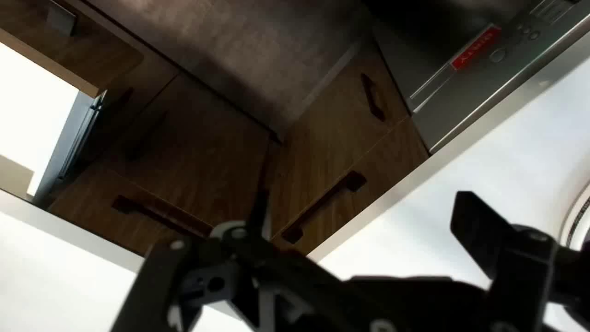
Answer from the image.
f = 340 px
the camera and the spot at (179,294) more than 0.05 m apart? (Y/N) Y.
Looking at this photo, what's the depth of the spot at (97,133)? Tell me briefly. The distance between the lens and the spot at (97,133) is 0.797 m.
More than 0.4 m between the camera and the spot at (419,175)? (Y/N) Y.
